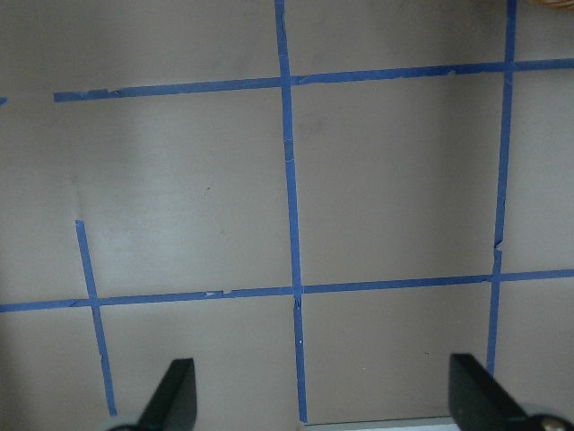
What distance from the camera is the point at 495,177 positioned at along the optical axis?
1.540ft

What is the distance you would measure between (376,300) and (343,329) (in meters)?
0.055

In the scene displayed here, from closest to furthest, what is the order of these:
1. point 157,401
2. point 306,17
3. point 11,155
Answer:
point 157,401, point 306,17, point 11,155

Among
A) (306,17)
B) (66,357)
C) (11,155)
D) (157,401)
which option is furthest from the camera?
(66,357)

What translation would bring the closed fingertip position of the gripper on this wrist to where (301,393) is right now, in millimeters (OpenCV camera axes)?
(5, 171, 377)

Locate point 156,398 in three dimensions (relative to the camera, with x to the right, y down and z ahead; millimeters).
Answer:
(-38, 52, 119)

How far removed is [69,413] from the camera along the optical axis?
1.784 ft

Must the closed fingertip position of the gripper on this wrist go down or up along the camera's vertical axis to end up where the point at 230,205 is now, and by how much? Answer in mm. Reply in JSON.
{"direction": "up", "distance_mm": 69}

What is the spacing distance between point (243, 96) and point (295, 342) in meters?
0.299

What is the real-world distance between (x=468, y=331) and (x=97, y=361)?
466 mm

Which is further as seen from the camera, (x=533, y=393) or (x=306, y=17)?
(x=533, y=393)

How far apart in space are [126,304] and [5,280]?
5.72 inches

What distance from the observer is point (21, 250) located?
0.488 m

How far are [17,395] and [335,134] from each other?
0.522m

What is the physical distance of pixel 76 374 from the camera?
0.529 metres

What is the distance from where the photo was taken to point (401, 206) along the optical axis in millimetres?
477

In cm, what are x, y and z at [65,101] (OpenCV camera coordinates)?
(-24.0, -12.2, 44.7)

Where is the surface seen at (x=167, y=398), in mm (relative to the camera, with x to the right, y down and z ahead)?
(-35, 52, 119)

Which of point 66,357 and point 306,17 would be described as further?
point 66,357

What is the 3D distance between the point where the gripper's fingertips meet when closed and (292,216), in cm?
32.4

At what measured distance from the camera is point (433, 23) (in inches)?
16.92

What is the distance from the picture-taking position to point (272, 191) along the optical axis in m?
0.472

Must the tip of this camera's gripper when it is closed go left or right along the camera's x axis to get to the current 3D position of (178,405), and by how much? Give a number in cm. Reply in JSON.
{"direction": "left", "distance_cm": 4.5}

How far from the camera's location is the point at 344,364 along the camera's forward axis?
52.6 centimetres

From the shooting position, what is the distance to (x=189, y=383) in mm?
138

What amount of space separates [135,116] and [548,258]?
50.1cm
